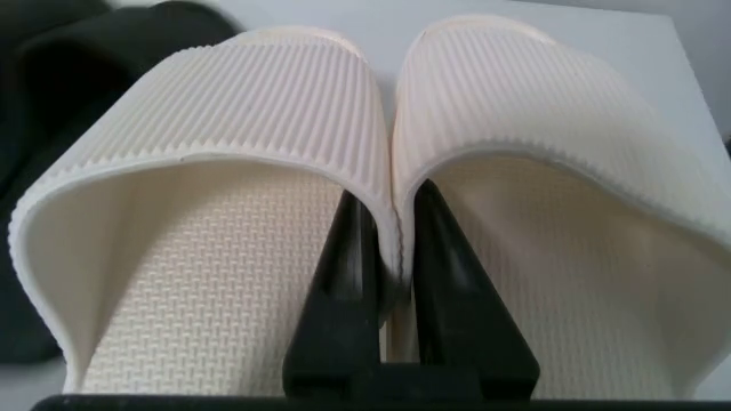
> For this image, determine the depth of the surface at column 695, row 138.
roughly 28.4 cm
